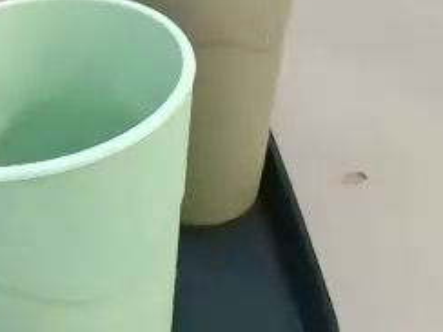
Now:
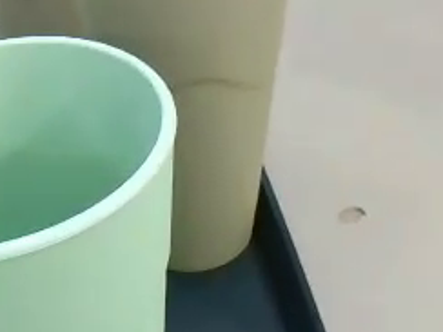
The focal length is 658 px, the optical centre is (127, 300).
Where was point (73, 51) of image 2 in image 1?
[103, 7]
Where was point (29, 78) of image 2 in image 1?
[61, 31]
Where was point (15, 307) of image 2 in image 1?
[49, 221]
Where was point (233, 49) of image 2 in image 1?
[245, 14]
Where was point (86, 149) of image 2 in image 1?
[109, 97]
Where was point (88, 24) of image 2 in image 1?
out of view
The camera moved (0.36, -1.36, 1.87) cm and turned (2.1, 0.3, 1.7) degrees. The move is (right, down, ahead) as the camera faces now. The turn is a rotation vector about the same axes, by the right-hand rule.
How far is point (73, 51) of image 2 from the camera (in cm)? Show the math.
In image 1: (103, 7)
Lens distortion: too large to triangulate
Estimated depth: about 16.9 cm
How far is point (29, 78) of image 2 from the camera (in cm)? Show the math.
In image 1: (61, 31)
Lens distortion: too large to triangulate
Estimated depth: about 17.9 cm
